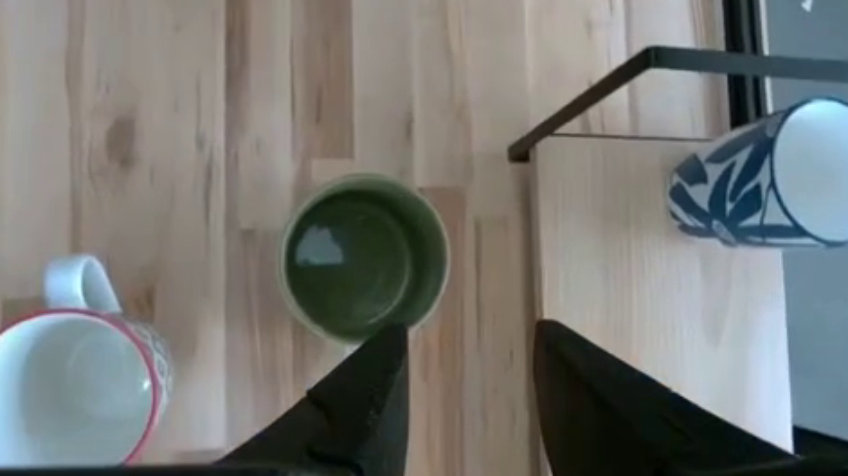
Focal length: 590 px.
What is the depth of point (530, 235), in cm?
44.2
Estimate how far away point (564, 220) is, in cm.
40.0
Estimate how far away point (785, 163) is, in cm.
31.3
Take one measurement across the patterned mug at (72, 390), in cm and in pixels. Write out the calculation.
Physical span ≈ 8.3 cm
Endpoints: (1, 330), (140, 448)
Span in the image = √((140 - 1)² + (448 - 330)²) = 182 px
